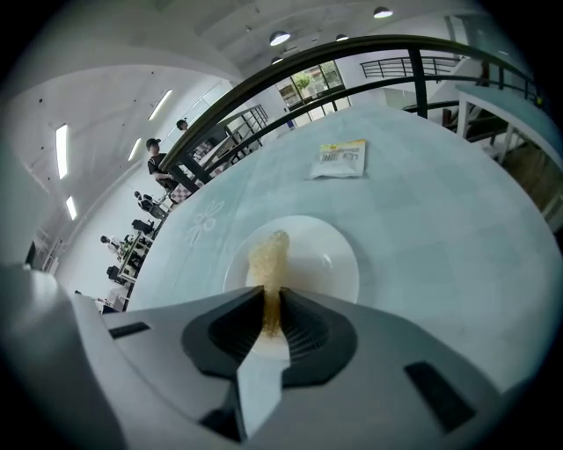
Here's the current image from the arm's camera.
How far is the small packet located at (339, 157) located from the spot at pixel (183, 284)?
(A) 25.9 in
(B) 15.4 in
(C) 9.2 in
(B)

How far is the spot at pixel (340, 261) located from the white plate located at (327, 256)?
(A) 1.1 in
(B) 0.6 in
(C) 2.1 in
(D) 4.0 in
(B)

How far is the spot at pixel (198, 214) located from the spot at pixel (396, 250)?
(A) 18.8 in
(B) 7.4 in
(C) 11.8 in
(A)

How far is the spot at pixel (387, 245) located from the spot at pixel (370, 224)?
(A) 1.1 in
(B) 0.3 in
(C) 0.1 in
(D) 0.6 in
(A)

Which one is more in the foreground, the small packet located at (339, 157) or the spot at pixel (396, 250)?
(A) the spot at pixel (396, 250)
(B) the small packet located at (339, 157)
(A)

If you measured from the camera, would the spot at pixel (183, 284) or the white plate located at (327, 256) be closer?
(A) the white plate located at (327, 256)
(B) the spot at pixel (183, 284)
(A)

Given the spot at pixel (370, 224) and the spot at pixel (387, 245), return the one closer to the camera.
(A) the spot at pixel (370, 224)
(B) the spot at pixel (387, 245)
(B)

